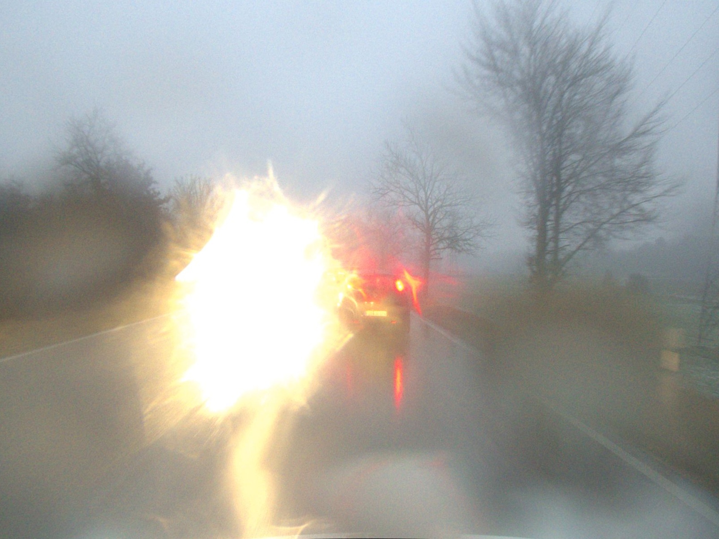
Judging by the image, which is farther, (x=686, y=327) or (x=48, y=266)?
(x=48, y=266)

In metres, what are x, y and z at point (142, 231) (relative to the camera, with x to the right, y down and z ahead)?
(-11.11, -1.84, 37.17)

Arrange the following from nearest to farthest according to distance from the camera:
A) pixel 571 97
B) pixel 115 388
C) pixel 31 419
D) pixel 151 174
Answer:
pixel 31 419 < pixel 115 388 < pixel 571 97 < pixel 151 174

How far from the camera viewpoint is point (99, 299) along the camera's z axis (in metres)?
27.1

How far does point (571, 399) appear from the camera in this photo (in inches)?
340

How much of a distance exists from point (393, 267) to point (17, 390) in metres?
8.72

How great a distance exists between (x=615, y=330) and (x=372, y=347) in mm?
8646

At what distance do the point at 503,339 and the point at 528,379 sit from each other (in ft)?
17.7

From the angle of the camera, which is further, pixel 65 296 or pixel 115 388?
pixel 65 296

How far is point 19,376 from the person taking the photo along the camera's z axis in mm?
9923

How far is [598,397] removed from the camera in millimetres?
8572

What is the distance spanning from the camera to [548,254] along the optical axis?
80.9ft

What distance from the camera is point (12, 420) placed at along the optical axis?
7.17 m

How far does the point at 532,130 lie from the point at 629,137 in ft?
16.1

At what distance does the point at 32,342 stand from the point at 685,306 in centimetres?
1123

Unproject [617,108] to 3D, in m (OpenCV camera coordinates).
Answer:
(8.00, -4.76, 22.38)

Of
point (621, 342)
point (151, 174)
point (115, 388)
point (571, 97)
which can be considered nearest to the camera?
point (621, 342)

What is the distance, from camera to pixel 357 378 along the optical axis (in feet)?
51.6

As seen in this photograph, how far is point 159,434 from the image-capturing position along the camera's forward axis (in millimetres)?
6830

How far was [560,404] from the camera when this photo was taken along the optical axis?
27.3 ft

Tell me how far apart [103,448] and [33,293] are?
18.0m

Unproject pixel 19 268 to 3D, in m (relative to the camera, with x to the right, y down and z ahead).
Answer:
(-10.36, -0.02, 22.18)

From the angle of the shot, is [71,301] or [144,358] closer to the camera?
[144,358]
